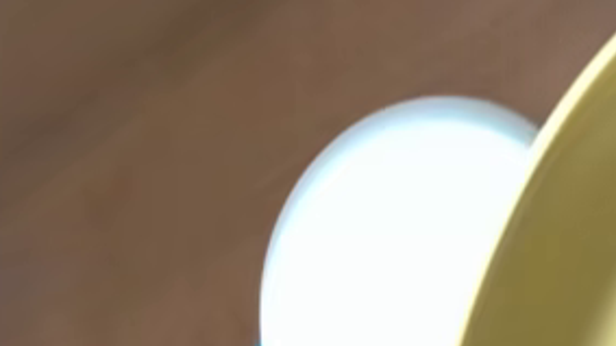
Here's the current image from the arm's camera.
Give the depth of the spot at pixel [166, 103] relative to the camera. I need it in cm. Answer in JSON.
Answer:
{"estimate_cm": 58.7}
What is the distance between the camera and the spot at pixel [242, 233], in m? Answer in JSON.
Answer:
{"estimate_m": 0.472}
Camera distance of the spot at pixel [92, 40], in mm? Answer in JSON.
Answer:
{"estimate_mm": 630}
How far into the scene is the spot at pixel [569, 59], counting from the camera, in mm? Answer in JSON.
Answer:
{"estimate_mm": 357}
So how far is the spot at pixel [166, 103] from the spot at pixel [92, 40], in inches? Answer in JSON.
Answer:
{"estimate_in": 3.8}
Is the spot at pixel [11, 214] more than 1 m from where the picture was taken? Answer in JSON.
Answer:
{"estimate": false}
